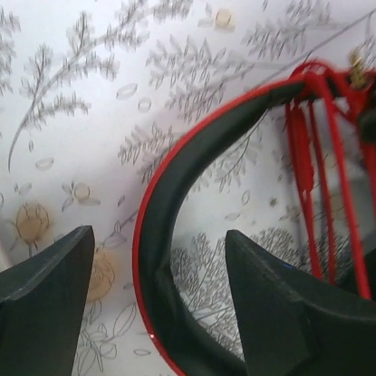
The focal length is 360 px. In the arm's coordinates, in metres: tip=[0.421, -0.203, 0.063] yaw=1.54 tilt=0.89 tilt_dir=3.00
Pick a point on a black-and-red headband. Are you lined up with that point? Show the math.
Black-and-red headband: at (156, 217)
Going straight down, the gripper lands at: (157, 235)
Gap right in the picture ≈ 0.000 m
Gap up in the picture ≈ 0.008 m
Picture right, in the arm's axes = (cos(yaw), sin(yaw)) = (cos(1.54), sin(1.54)) = (0.031, 1.000)
Picture up, in the arm's axes = (-sin(yaw), cos(yaw)) = (-1.000, 0.031)
Move = gap right · picture right + gap up · picture up = 0.000 · (0.031, 1.000) + 0.008 · (-1.000, 0.031) = (-0.008, 0.000) m
Goal = tip + move = (0.421, -0.203) + (-0.008, 0.000) = (0.413, -0.203) m
Length of the move = √((-0.008)² + 0.000²) = 0.008 m
Lined up (within 0.02 m)? 0.008 < 0.02, so yes
